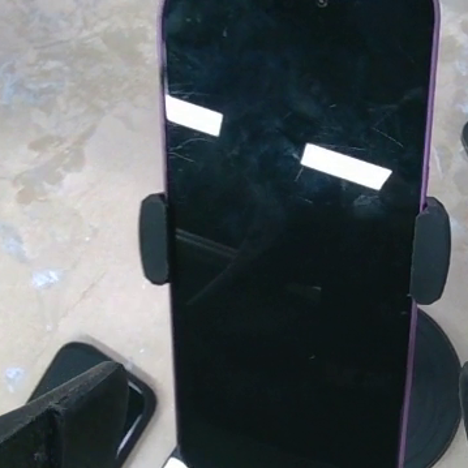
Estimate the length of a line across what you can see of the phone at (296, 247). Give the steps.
Real span ≈ 6.5 cm
Opposite edges: (171, 247), (412, 247)
Span in pixels = 412 − 171 = 241 px
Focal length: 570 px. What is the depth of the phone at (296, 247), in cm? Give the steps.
Distance from the camera = focal length × real span / span in pixels = 570 × 6.5 / 241 = 15.4 cm
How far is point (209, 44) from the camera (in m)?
0.142
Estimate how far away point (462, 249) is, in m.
0.327
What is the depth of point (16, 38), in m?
0.410
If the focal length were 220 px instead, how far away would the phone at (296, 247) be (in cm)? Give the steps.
Distance from the camera = focal length × real span / span in pixels = 220 × 6.5 / 241 = 5.9 cm
